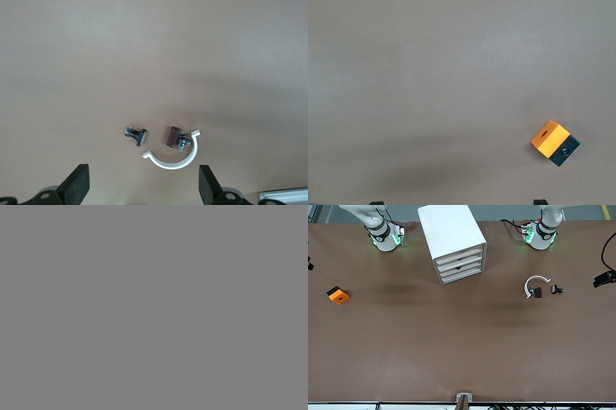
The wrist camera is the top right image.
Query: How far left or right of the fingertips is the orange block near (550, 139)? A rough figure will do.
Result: 0.18 m right, roughly.
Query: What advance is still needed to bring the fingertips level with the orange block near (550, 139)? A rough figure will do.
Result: 0.37 m along the approach axis.
